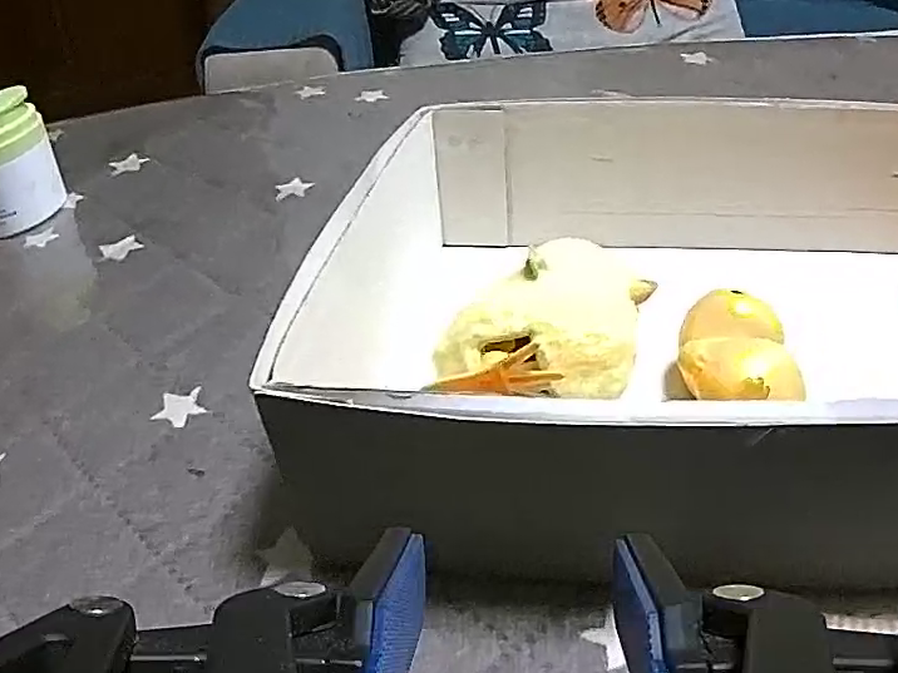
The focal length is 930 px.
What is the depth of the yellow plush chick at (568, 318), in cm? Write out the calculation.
Physical size ≈ 5.6 cm
Edge pixels: (461, 307), (637, 325)
Apparent size = √((637 - 461)² + (325 - 307)²) = 177 px
Depth = focal length · physical size / apparent size = 930 · 5.6 / 177 = 29.4 cm
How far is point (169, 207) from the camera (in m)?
0.498
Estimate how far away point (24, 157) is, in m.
0.481
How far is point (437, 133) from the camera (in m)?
0.381
